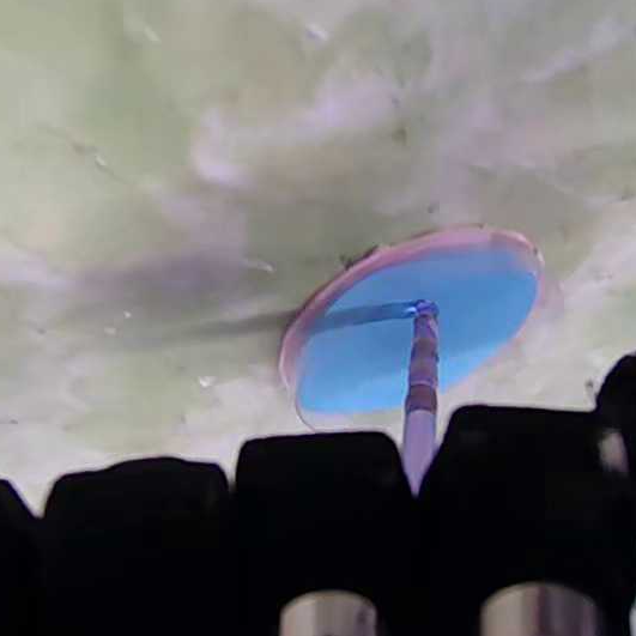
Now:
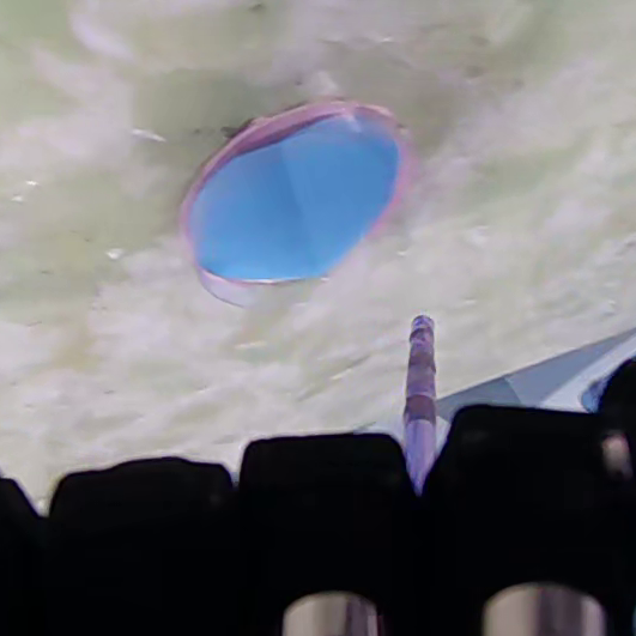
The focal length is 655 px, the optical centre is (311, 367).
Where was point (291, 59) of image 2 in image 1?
[427, 186]
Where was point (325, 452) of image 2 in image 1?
on the gripper
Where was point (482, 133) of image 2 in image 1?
[623, 256]
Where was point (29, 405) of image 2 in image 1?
hidden
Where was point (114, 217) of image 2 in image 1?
[210, 346]
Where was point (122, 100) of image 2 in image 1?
[235, 230]
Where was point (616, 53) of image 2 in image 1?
out of view
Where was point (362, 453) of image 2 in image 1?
on the gripper
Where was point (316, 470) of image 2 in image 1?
on the gripper
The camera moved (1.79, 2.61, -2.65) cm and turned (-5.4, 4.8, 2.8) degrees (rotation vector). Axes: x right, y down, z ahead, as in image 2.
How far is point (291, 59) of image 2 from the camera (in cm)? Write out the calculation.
Match in image 1: (427, 186)
Lens distortion: small
Corrected for the turn = (427, 186) rotated by (5.4, -4.8, -2.8) degrees = (363, 116)
Parallax in x = 363 − 291 = 72 px
Pixels from centre = 363 − 311 = 52 px
Depth = (focal length × move right − pixels from centre × move ahead) ÷ parallax = (655 × 1.79 − 52 × (-2.65)) ÷ 72 = (1172.45 − (-137.8)) ÷ 72 = 1310.25 ÷ 72 = 18.2 cm
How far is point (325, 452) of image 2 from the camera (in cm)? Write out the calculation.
Match in image 1: it moves with the camera, so can't triangulate
Depth by eye ≈ 7.0 cm
